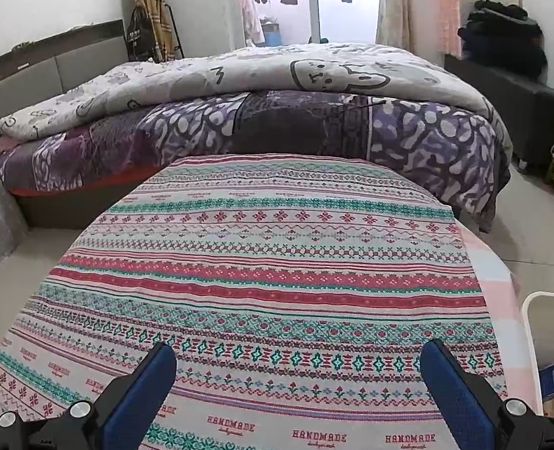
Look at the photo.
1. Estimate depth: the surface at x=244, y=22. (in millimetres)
About 2352 millimetres.
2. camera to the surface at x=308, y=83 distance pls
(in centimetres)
62.0 centimetres from the camera.
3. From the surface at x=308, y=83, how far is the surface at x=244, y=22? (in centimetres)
approx 236.7 centimetres
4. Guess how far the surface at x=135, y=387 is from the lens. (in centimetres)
7.5 centimetres from the camera.
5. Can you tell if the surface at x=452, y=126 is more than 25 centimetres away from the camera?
Yes.
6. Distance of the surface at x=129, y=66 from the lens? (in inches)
Close to 67.2 inches.
